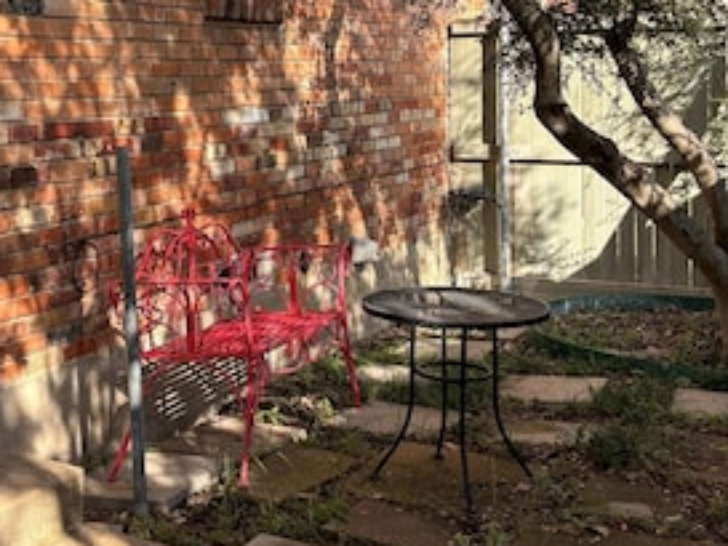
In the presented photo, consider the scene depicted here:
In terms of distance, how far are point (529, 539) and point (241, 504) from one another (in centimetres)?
100

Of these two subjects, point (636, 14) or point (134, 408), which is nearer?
point (134, 408)

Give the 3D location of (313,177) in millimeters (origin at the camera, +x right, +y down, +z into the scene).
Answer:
(-288, -543, 6668)

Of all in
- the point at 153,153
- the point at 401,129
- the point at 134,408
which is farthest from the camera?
the point at 401,129

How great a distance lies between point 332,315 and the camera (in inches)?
197

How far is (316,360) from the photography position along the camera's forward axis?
645 cm

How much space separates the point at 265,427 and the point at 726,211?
309 cm

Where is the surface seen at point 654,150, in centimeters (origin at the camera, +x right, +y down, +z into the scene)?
(189, -82, 804)

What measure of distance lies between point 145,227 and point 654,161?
4.14m

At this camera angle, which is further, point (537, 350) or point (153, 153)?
point (537, 350)

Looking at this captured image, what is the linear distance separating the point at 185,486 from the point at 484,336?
3137mm

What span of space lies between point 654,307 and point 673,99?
137 centimetres

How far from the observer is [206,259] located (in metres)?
5.32

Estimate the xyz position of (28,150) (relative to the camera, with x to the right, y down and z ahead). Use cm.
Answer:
(-123, -44, 418)

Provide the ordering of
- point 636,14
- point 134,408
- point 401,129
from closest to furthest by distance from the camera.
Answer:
point 134,408 < point 636,14 < point 401,129

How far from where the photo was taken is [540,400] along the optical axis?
5878 mm

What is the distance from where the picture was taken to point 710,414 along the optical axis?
570 cm

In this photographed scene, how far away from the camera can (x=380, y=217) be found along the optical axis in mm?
7507

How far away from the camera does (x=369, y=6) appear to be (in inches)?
287

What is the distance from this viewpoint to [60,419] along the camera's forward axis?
449cm

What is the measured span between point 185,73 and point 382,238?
2.55 metres

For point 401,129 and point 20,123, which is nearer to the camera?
point 20,123

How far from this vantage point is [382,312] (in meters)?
4.55
